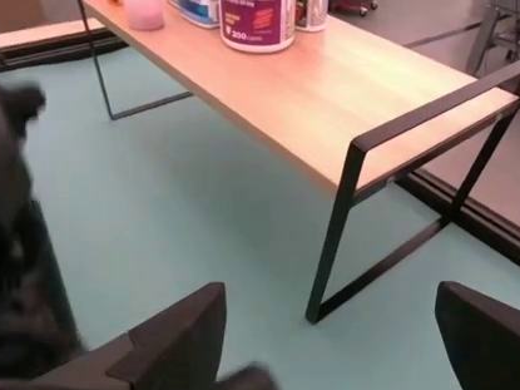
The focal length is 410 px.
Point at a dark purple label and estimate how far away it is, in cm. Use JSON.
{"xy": [252, 18], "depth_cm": 32.5}
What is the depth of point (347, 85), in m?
0.315
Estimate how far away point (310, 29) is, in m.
0.384
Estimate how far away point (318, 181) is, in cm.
23.9
